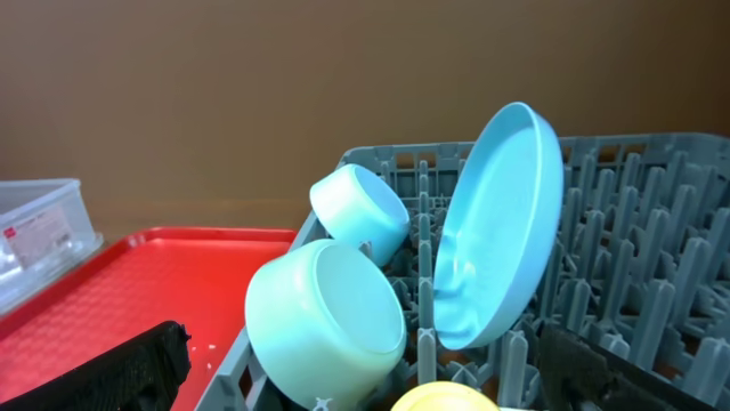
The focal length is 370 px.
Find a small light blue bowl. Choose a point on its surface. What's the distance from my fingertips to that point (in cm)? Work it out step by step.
Where the fingertips would meet: pixel (360, 340), depth ~ 9.5 cm
Small light blue bowl: pixel (503, 217), depth ~ 29.5 cm
Forward = object depth - fingertip depth = 29.5 - 9.5 = 20.0 cm
Right of the fingertips ~ 11.4 cm
Down from the fingertips ~ -2.5 cm
Straight-line distance = sqrt(forward**2 + right**2 + down**2) = sqrt(20.0**2 + 11.4**2 + (-2.5)**2) = 23.2 cm
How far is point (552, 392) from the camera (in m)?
0.088
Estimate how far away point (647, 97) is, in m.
0.511
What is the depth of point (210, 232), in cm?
54.7
